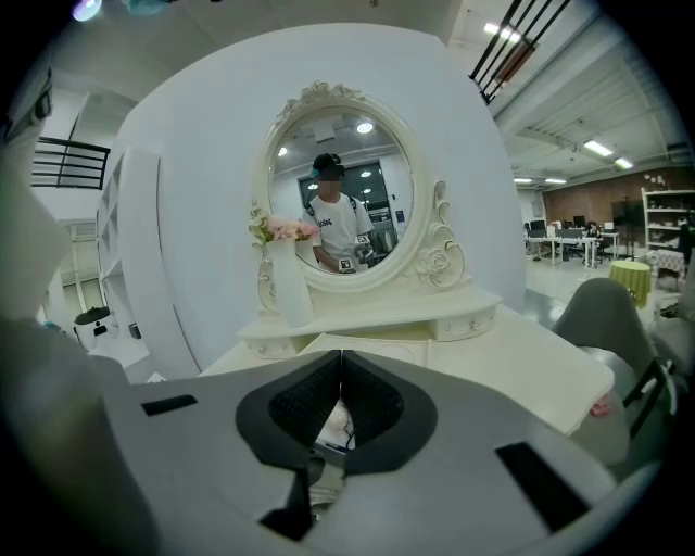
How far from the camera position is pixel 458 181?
0.385m

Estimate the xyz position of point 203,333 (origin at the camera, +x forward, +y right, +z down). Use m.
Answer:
(0.609, -0.679, 0.288)

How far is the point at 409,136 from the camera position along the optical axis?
0.375 meters

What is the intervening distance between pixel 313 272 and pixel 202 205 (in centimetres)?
54.2

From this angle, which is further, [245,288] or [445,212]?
[245,288]

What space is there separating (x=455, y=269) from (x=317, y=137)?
59.8cm

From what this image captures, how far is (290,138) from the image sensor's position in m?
0.442

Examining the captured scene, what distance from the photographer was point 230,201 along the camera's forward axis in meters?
0.481

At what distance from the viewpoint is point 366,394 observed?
7.6 cm

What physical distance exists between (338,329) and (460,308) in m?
0.293

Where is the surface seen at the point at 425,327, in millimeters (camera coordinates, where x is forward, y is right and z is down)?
(419, 221, 150)

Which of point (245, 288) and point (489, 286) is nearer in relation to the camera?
point (489, 286)

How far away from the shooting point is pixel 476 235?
40.5 cm

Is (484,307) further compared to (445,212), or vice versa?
(445,212)

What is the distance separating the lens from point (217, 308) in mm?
567

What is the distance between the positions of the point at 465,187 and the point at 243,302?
0.824 meters

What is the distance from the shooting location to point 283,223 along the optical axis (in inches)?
15.21

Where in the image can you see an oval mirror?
[342, 194]
